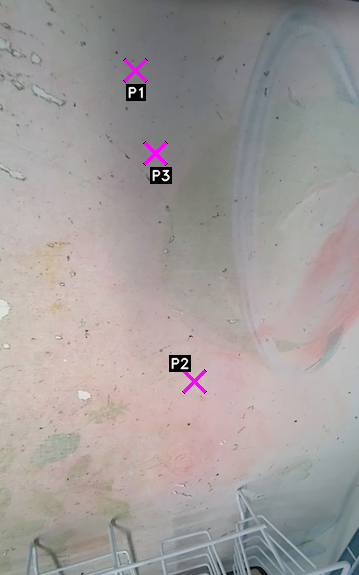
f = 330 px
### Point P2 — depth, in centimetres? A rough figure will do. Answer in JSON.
{"result_cm": 30}

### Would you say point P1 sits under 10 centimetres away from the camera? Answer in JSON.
{"result": false}

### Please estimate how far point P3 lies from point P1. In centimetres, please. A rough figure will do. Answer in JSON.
{"result_cm": 4}

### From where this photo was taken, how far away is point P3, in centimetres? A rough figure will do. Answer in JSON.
{"result_cm": 23}

